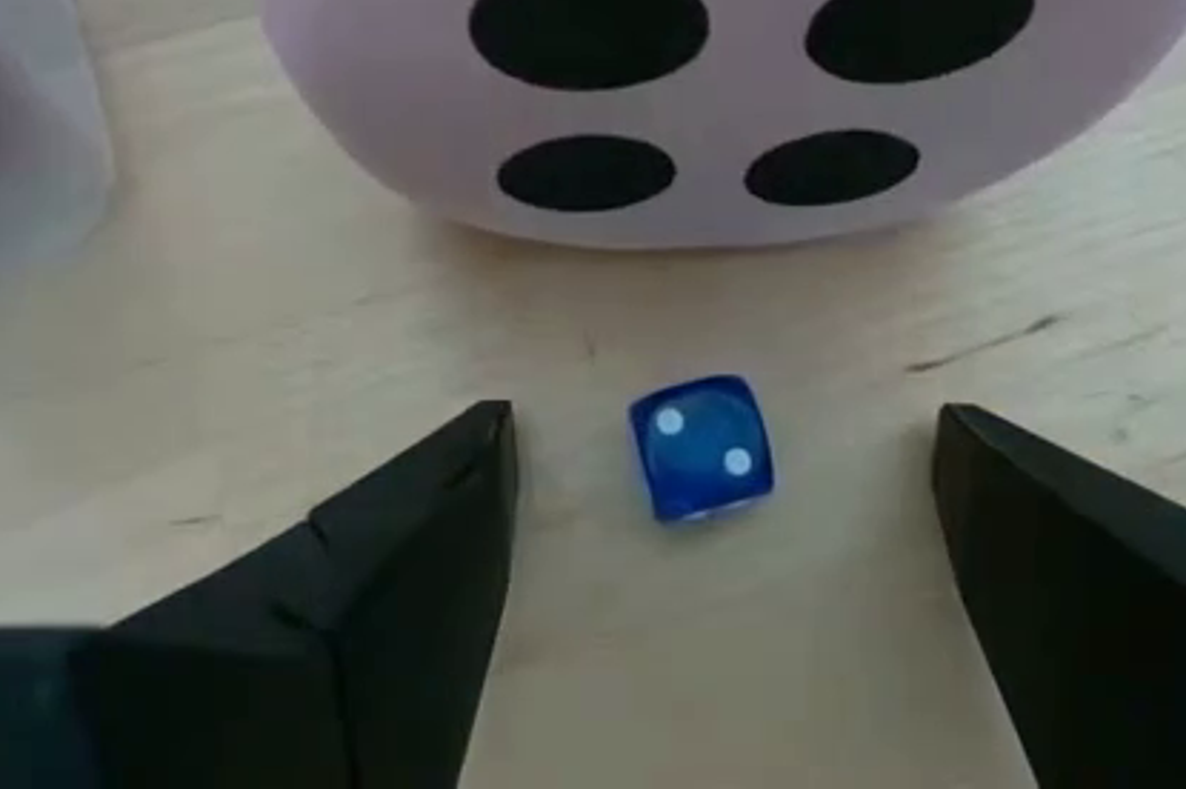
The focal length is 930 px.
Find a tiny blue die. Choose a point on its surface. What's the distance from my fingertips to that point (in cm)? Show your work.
Where the fingertips would meet: at (719, 444), depth: about 11.0 cm
Tiny blue die: at (698, 447), depth: about 10.9 cm
Ahead = object depth - fingertip depth = 10.9 - 11.0 = -0.1 cm
Right of the fingertips: about -0.2 cm
Down from the fingertips: about 0.0 cm
Distance = sqrt(ahead^2 + right^2 + down^2) = sqrt((-0.1)^2 + (-0.2)^2 + 0.0^2) = 0.2 cm
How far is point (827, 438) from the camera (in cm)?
11.2
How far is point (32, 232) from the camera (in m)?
0.12
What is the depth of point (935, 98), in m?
0.08
